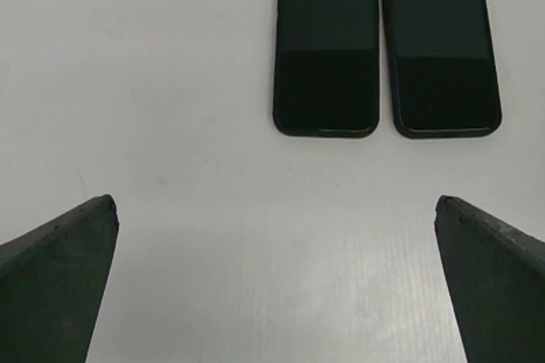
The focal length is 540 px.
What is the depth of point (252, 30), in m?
0.407
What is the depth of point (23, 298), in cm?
9.6
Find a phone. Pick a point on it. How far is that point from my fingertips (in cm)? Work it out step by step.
Where the fingertips would meet: pixel (275, 208), depth ≈ 14.9 cm
Phone: pixel (437, 32), depth ≈ 39.6 cm
Ahead = object depth − fingertip depth = 39.6 − 14.9 = 24.7 cm
Right of the fingertips ≈ 11.7 cm
Down from the fingertips ≈ -10.2 cm
Straight-line distance = √(ahead² + right² + down²) = √(24.7² + 11.7² + (-10.2)²) = 29.2 cm
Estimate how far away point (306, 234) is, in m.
0.368
